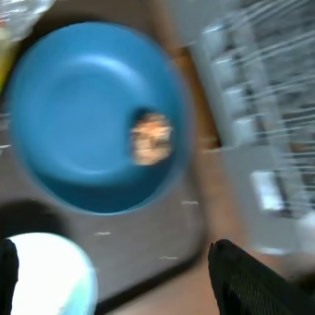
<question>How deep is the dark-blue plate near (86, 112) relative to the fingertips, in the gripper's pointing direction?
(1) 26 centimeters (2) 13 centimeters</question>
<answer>(1)</answer>
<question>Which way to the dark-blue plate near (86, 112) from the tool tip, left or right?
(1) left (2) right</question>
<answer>(1)</answer>
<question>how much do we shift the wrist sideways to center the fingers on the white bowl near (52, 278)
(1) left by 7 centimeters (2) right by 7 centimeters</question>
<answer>(1)</answer>
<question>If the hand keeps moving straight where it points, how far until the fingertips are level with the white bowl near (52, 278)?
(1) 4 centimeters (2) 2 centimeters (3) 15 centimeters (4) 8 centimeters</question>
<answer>(3)</answer>
